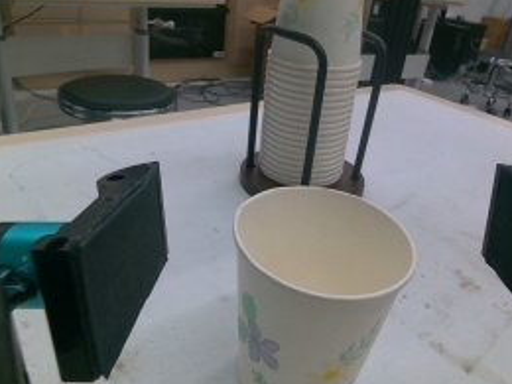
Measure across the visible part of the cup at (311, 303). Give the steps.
Real size ≈ 5.5 cm
Endpoints: (239, 303), (392, 303)
Size in the image = 392 - 239 = 153 px
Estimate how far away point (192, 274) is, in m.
0.250
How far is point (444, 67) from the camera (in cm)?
418.4
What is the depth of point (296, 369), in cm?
15.7
